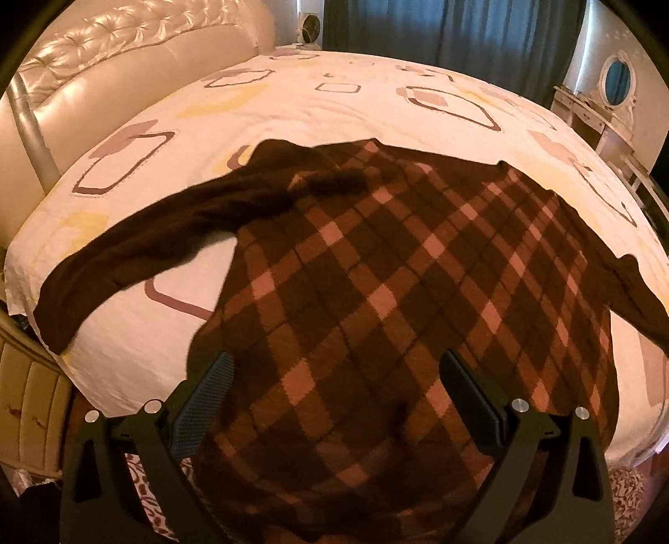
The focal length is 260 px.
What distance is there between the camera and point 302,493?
11.2 centimetres

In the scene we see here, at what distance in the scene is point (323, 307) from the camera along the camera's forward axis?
16.5cm

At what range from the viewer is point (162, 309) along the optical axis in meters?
0.171

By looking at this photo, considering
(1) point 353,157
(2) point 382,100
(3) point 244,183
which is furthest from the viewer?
(2) point 382,100

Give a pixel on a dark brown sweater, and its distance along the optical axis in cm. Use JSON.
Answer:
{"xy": [376, 272], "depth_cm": 18.4}

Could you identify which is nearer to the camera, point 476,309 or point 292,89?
point 476,309

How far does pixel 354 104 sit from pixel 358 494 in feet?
1.819

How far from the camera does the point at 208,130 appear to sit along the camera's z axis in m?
0.362

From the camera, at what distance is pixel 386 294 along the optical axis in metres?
0.173

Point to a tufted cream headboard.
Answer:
[104,67]

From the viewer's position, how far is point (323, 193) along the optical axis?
223mm

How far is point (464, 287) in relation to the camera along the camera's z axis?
17.9 cm

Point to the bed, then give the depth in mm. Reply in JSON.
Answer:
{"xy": [334, 109], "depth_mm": 395}

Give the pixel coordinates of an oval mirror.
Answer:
[615, 84]

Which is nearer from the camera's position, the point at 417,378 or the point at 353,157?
the point at 417,378

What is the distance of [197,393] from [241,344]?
0.232 feet

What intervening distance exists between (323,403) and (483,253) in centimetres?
17.9

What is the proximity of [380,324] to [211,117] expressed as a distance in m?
0.524

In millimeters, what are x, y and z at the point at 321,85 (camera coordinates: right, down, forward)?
(-38, -488, 505)

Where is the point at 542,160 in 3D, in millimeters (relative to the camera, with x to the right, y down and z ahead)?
(429, -253, 362)

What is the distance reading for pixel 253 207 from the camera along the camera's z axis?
202mm
